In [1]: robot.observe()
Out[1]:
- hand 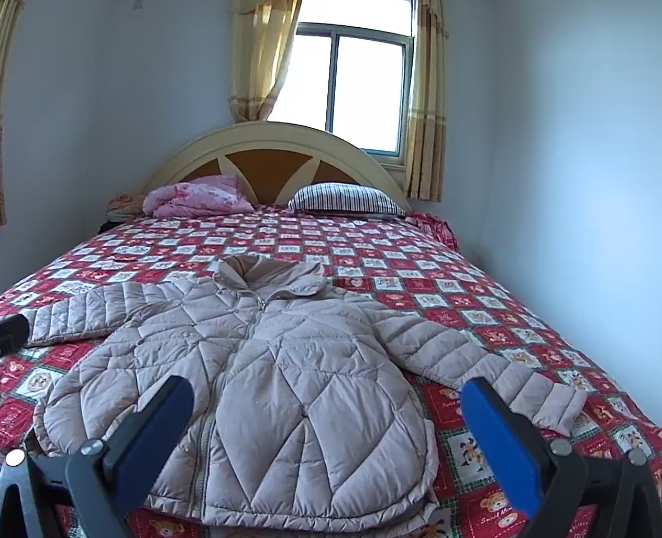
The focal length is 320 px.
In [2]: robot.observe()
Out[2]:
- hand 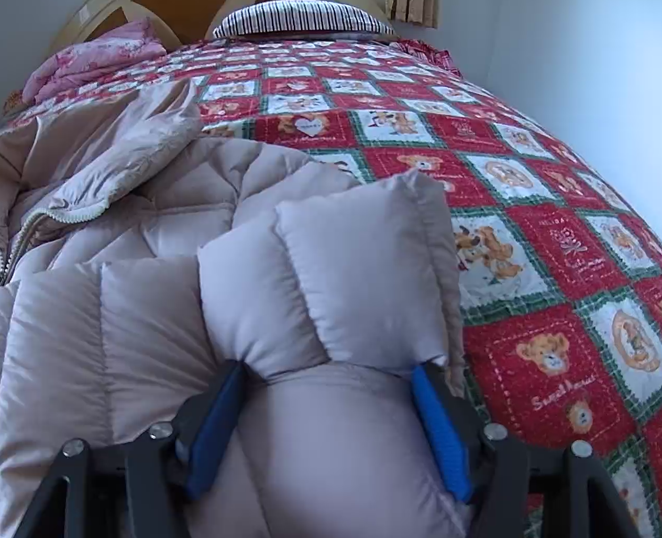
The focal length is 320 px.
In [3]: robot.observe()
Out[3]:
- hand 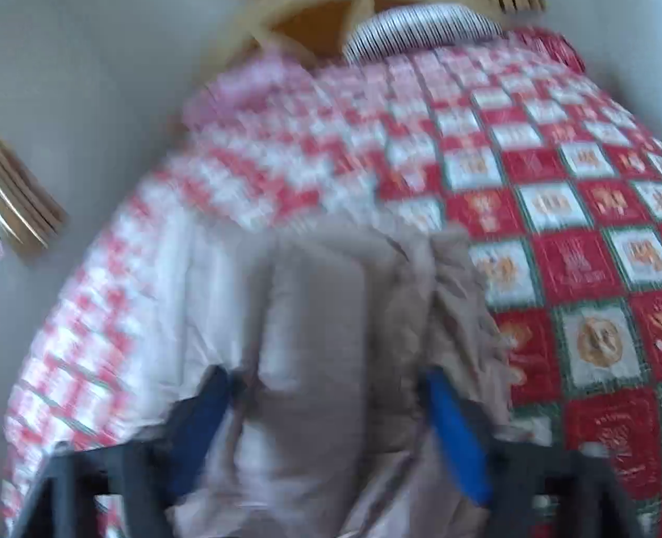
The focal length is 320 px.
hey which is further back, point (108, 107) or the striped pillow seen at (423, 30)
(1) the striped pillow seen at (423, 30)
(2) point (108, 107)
2

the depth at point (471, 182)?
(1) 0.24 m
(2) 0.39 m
2

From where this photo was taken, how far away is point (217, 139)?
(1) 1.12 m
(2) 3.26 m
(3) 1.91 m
1

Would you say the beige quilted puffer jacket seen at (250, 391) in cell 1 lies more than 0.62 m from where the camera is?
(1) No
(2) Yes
1

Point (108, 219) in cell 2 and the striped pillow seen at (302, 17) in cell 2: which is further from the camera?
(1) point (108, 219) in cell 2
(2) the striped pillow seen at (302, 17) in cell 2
2

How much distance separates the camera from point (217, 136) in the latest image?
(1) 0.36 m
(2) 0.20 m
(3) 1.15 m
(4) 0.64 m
3

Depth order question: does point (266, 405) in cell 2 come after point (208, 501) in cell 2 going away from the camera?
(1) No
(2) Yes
2

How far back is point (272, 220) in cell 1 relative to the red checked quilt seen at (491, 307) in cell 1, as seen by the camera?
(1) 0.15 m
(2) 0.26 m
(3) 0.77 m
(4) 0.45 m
3

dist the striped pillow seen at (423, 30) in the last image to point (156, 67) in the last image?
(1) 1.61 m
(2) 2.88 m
1

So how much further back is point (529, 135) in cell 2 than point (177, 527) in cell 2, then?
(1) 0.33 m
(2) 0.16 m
1

